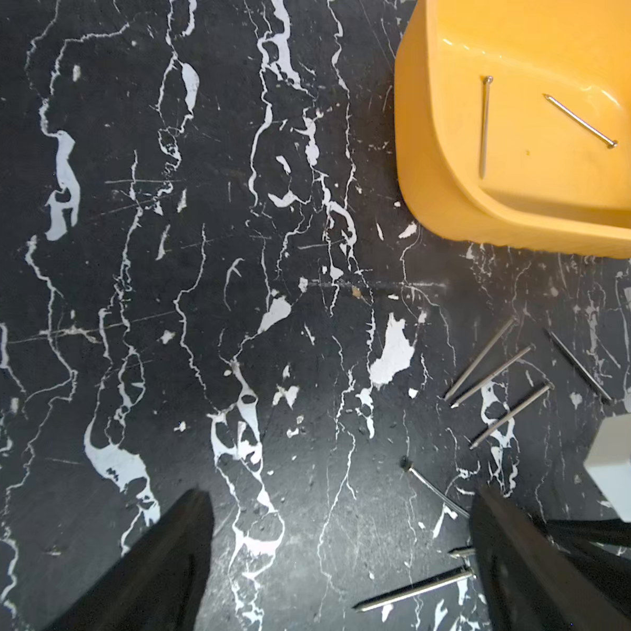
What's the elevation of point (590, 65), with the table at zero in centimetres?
1.8
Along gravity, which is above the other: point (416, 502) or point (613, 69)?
point (613, 69)
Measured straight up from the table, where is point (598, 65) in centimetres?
2.0
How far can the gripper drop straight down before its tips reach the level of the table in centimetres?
9.6
